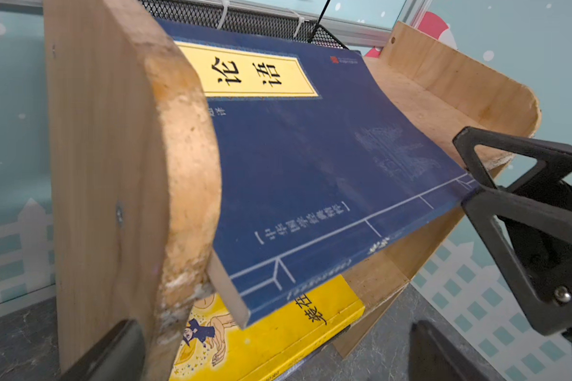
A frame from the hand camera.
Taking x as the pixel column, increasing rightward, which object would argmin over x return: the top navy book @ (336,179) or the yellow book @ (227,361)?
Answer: the yellow book
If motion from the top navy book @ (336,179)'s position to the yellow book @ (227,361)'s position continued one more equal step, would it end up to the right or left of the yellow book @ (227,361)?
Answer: left
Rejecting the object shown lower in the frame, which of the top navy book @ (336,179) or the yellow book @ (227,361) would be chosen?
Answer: the top navy book
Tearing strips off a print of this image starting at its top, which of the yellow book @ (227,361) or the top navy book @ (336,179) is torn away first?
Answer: the top navy book
